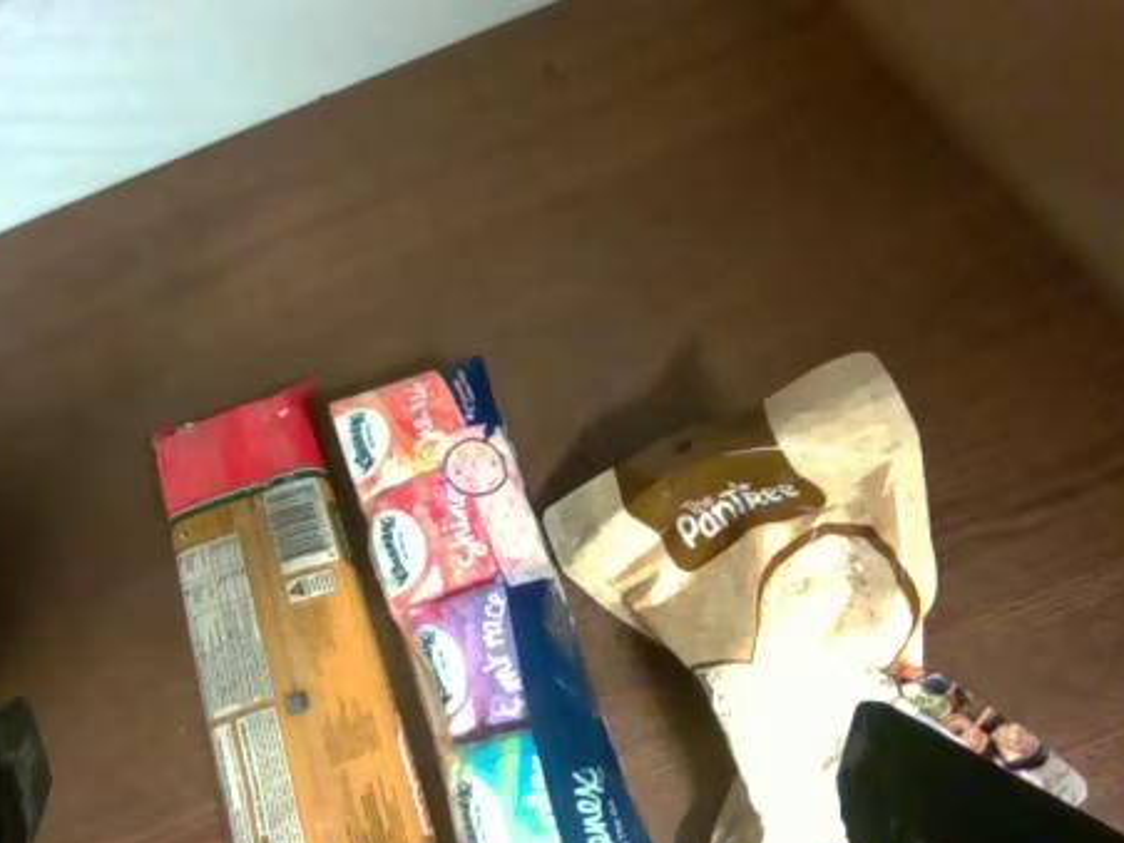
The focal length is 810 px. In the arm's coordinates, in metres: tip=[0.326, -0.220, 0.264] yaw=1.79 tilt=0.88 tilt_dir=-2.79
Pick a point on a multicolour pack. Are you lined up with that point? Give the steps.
Multicolour pack: at (543, 809)
Going straight down, the gripper lands at: (537, 795)
Error right in the image ≈ 0.002 m
Error up in the image ≈ -0.005 m
Image right, in the arm's axes = (cos(yaw), sin(yaw)) = (cos(1.79), sin(1.79)) = (-0.217, 0.976)
Image up, in the arm's axes = (-sin(yaw), cos(yaw)) = (-0.976, -0.217)
Move = error right × image right + error up × image up = 0.002 × (-0.217, 0.976) + (-0.005) × (-0.976, -0.217) = (0.004, 0.003) m
Goal = tip + move = (0.326, -0.220) + (0.004, 0.003) = (0.330, -0.217) m
Distance to move = √(0.004² + 0.003²) = 0.005 m
Lined up (within 0.02 m)? 0.005 < 0.02, so yes
